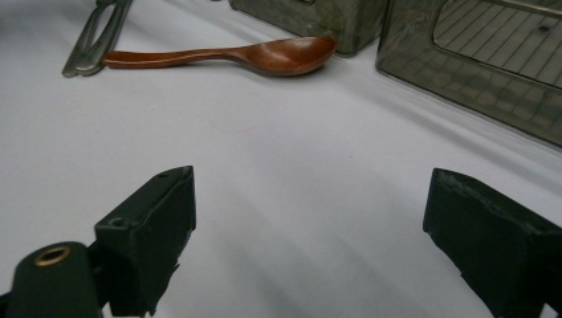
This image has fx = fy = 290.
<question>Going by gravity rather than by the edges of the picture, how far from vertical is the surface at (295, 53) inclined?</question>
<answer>65°</answer>
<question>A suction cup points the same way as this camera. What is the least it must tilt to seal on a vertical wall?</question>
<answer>51°</answer>
